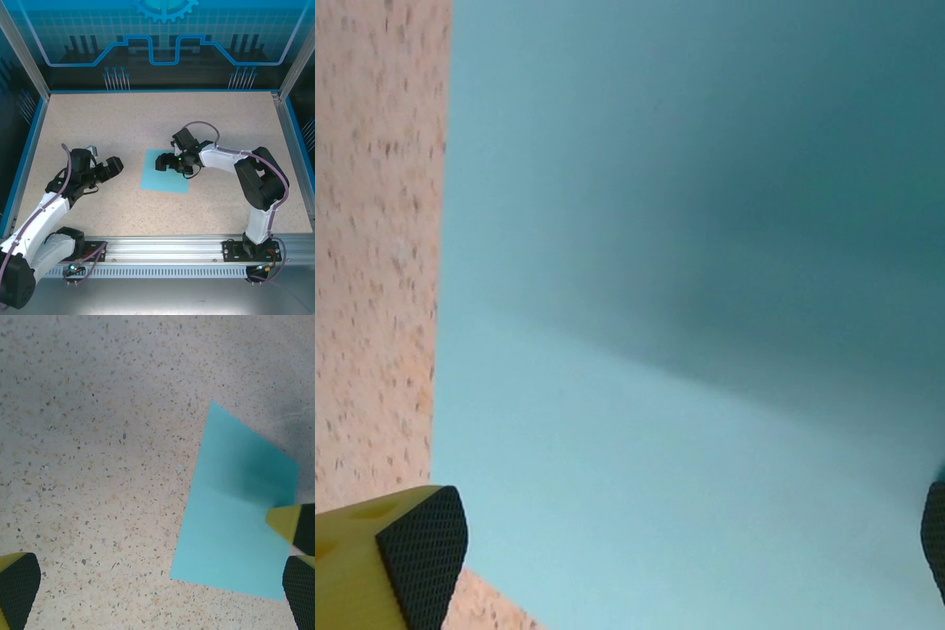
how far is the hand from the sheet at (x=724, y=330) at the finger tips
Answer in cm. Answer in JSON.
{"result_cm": 4}

